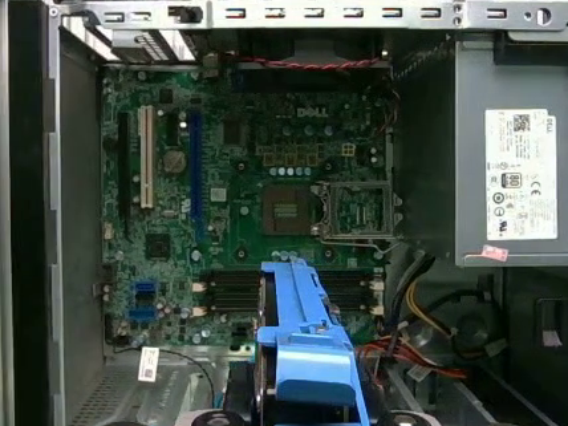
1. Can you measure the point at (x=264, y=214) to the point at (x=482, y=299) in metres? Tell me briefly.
Just about 0.208 meters.
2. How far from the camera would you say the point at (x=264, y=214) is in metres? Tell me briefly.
Around 0.451 meters.
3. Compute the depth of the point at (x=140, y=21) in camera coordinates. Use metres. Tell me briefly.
About 0.286 meters.
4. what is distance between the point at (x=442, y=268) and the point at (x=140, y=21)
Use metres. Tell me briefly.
approx 0.330 meters
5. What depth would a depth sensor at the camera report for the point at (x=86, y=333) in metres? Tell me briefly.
Around 0.416 meters.
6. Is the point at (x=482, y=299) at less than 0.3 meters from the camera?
No.
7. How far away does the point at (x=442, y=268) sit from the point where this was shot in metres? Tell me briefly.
0.474 meters from the camera.
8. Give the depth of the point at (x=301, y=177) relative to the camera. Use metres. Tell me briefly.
About 0.452 meters from the camera.
